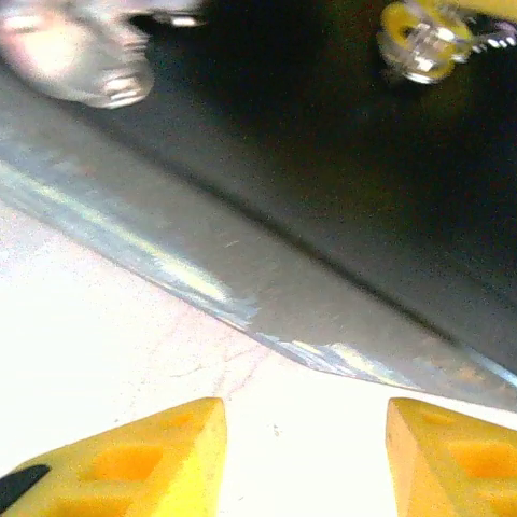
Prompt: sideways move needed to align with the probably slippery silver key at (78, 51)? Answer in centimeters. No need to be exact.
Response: left 4 cm

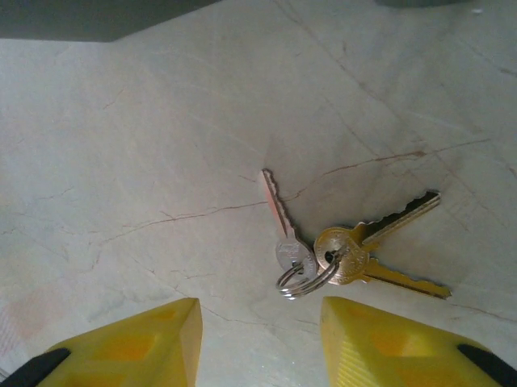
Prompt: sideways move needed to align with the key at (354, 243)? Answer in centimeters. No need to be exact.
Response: right 3 cm

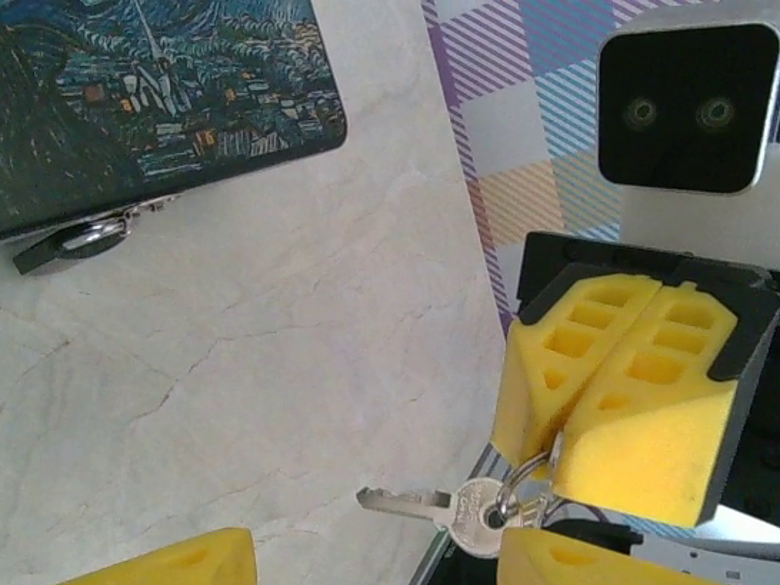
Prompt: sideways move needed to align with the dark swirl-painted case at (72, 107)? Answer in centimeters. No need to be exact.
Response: left 8 cm

